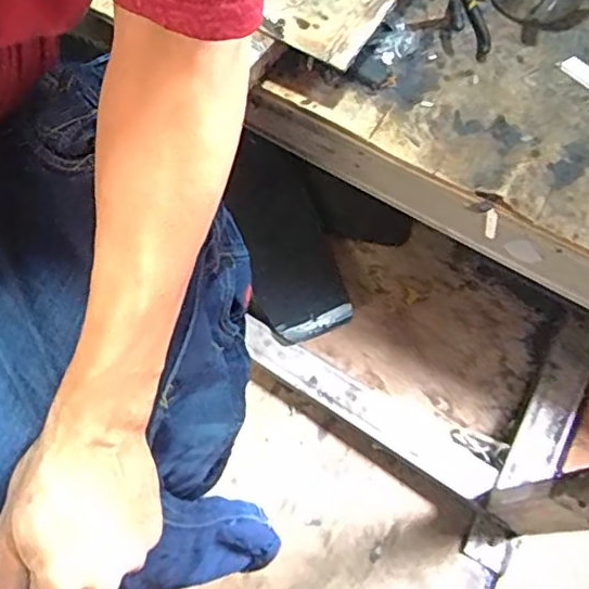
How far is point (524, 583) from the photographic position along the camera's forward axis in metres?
1.206

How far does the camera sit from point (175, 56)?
11.21 inches

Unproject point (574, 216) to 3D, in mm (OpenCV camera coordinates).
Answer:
(200, -63, 495)

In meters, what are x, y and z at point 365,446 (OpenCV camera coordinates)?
(0.114, 0.262, 1.245)

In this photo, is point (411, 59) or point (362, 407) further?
point (362, 407)

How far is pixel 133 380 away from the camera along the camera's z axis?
14.91 inches

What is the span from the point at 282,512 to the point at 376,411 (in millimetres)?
246

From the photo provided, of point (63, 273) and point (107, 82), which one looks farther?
point (63, 273)

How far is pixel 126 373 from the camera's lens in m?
0.371

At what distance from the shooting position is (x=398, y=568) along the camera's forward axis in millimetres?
1201

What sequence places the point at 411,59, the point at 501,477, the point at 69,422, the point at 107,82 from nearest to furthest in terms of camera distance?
the point at 107,82, the point at 69,422, the point at 411,59, the point at 501,477

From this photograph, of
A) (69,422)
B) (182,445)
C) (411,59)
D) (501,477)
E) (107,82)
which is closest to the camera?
(107,82)

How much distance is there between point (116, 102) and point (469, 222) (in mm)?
327

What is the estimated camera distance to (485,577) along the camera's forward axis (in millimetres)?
1204

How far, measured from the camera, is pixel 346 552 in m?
1.200

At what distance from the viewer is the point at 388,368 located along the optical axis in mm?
1294

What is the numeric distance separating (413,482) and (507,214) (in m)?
0.818

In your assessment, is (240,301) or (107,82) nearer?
(107,82)

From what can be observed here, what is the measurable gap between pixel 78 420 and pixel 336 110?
1.023 feet

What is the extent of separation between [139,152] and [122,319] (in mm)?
97

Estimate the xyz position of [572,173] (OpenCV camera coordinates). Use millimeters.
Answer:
(207, -99, 511)

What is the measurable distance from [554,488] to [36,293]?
792 millimetres

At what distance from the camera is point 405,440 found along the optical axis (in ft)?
4.027
